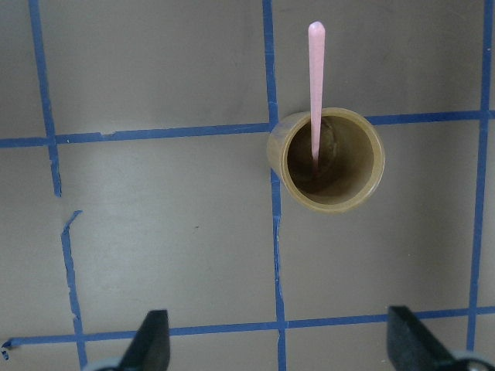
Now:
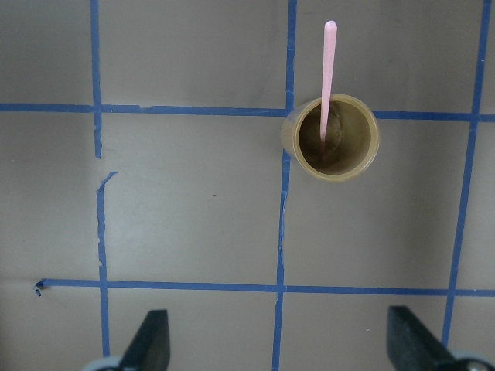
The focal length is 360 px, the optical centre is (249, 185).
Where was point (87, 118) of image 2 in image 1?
[40, 152]
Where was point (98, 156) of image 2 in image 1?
[58, 194]
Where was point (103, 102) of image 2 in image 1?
[57, 132]
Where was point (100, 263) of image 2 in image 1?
[74, 315]
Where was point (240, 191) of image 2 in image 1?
[226, 220]
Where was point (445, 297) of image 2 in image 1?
[465, 317]
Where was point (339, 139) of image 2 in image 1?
[334, 153]
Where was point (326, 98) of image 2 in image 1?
[316, 115]
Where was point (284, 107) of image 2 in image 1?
[267, 120]
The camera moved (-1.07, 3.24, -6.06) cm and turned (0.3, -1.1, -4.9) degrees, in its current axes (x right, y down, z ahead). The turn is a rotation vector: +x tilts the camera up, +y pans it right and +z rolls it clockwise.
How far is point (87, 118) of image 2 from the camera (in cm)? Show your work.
Same point in image 1: (40, 152)
Lens distortion: small
With the camera's turn undone = (40, 152) rotated by (-0.3, 1.1, 4.9) degrees = (53, 137)
Shift in x = 53 - 87 = -34 px
Pixels from centre = 53 - 249 = -196 px
Depth = (focal length × move right - pixels from centre × move ahead) / shift = (360 × (-1.07) - (-196) × (-6.06)) / (-34) = (-385.2 - 1187.76) / (-34) = -1572.96 / (-34) = 46.3 cm
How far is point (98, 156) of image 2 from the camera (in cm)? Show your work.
Same point in image 1: (58, 194)
Lens distortion: small
With the camera's turn undone = (58, 194) rotated by (-0.3, 1.1, 4.9) degrees = (67, 180)
Shift in x = 67 - 98 = -31 px
Pixels from centre = 67 - 249 = -182 px
Depth = (focal length × move right - pixels from centre × move ahead) / shift = (360 × (-1.07) - (-182) × (-6.06)) / (-31) = (-385.2 - 1102.92) / (-31) = -1488.12 / (-31) = 48.0 cm
